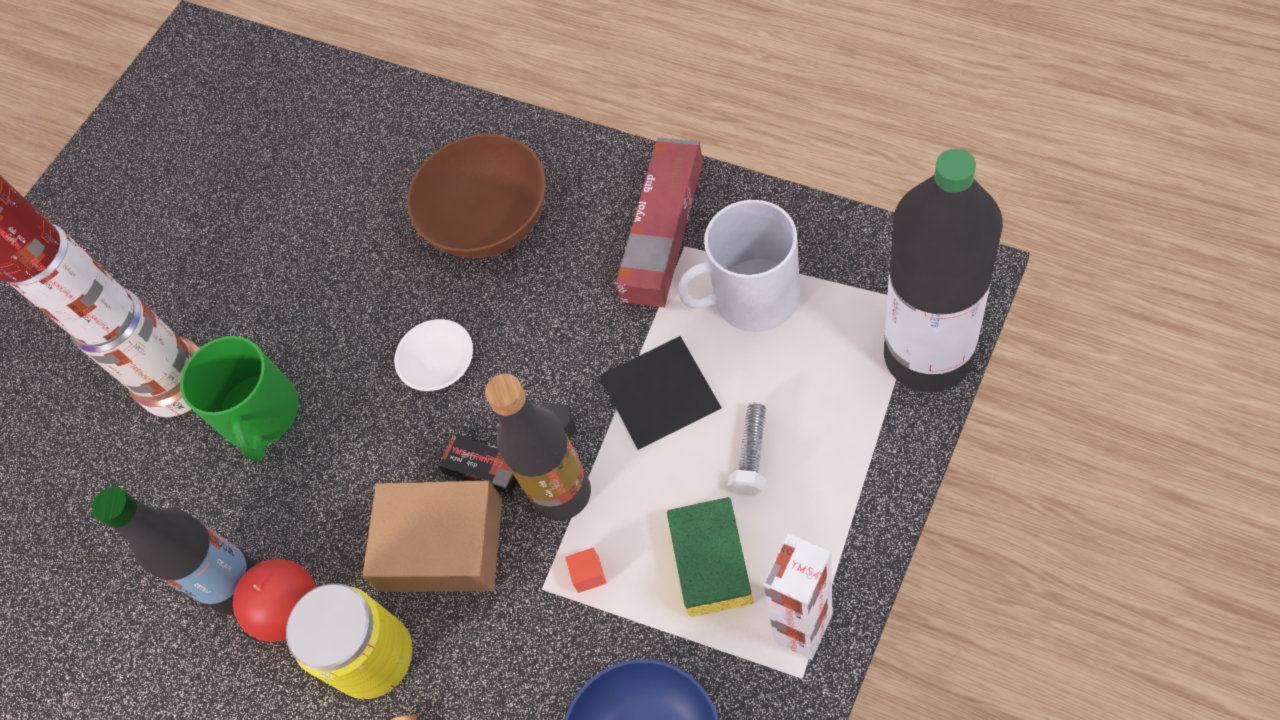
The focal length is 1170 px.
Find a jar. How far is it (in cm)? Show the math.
Position in the image: (349, 641)
Edge pixels: (323, 680), (375, 601)
Apparent size = √((375 - 323)² + (680 - 601)²) = 95 px
Real size ≈ 7.8 cm
Distance from the camera = focal length × real size / apparent size = 1170 × 7.8 / 95 = 96.1 cm
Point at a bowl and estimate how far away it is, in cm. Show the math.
Position in the image: (433, 355)
Edge pixels: (405, 383), (461, 327)
Apparent size = √((461 - 405)² + (383 - 327)²) = 79 px
Real size ≈ 8.3 cm
Distance from the camera = focal length × real size / apparent size = 1170 × 8.3 / 79 = 122.9 cm
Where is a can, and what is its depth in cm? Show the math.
Position in the image: (142, 353)
Edge pixels: (111, 373), (161, 320)
Apparent size = √((161 - 111)² + (373 - 320)²) = 73 px
Real size ≈ 7.2 cm
Distance from the camera = focal length × real size / apparent size = 1170 × 7.2 / 73 = 115.4 cm
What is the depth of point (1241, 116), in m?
2.10
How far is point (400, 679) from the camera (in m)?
1.09
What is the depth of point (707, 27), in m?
2.38
